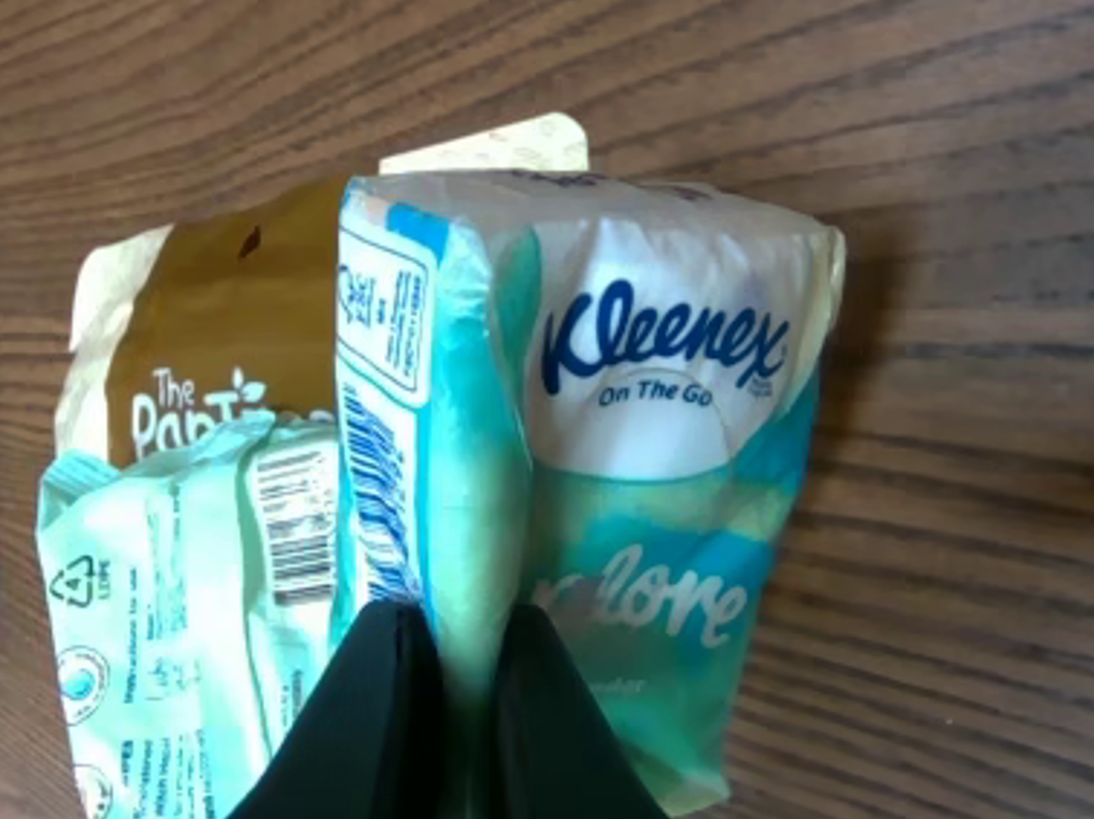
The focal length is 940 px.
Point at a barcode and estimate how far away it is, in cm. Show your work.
Location: (290, 476)
Endpoints: (295, 447), (295, 603)
Apparent size = 603 − 447 = 156 px
Physical size ≈ 2.5 cm
Distance from the camera = focal length × physical size / apparent size = 940 × 2.5 / 156 = 15.1 cm
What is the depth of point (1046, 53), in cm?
10.5
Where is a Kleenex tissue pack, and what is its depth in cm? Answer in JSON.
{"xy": [588, 316], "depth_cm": 8.0}
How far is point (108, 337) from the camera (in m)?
0.21
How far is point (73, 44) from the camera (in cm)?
25.0
